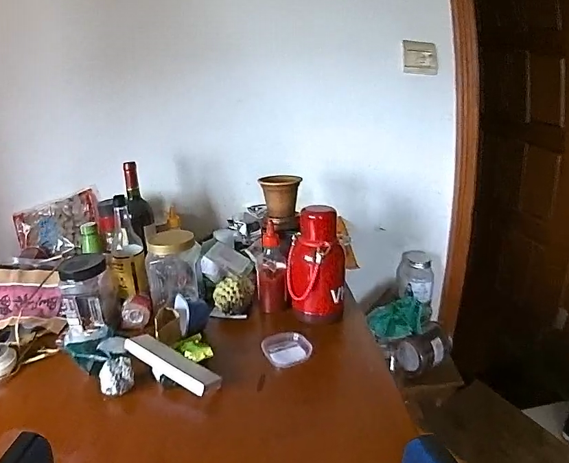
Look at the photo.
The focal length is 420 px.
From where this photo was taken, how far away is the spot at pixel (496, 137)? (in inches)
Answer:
72.7 inches.
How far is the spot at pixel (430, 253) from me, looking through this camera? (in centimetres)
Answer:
114.2 centimetres.
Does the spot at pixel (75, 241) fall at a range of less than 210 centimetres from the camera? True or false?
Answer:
True.
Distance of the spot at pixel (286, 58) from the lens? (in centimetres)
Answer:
94.0 centimetres.
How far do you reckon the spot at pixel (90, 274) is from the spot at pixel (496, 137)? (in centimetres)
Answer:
188.8 centimetres.
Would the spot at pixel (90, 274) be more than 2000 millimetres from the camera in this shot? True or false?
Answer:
False.
